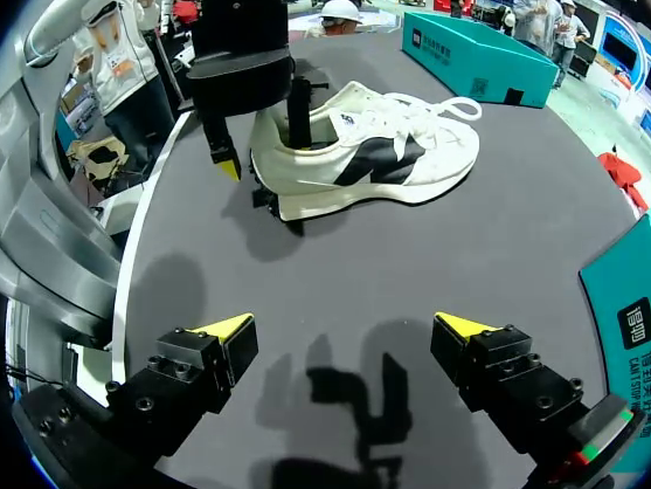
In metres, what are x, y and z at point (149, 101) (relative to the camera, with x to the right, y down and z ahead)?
(-0.894, -0.682, 0.839)

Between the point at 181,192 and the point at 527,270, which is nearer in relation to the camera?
the point at 527,270

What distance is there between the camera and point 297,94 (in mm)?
191

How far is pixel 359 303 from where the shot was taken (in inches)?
9.22

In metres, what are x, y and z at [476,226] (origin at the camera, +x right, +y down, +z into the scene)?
(0.180, -0.020, 0.257)

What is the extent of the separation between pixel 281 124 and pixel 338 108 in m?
0.066

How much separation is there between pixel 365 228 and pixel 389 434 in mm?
216

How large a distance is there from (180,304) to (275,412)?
0.532 feet

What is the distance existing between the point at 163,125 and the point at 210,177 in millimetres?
1096

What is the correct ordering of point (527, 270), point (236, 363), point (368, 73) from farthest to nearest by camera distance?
1. point (368, 73)
2. point (527, 270)
3. point (236, 363)

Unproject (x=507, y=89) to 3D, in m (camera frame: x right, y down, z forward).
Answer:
(0.399, -0.338, 0.354)

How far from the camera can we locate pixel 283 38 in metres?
0.126

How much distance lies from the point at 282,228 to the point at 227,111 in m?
0.174

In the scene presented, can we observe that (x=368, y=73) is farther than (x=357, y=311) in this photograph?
Yes

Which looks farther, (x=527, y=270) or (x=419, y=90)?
(x=419, y=90)

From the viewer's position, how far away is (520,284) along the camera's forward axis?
0.214 m

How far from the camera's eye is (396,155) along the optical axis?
0.772ft

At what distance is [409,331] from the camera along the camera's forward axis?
0.214 m

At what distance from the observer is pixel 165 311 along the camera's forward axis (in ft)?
0.820

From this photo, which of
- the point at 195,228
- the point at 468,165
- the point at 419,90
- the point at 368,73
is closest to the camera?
the point at 468,165

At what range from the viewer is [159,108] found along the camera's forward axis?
91.6cm

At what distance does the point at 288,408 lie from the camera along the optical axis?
19.1cm

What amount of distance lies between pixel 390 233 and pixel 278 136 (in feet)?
0.513
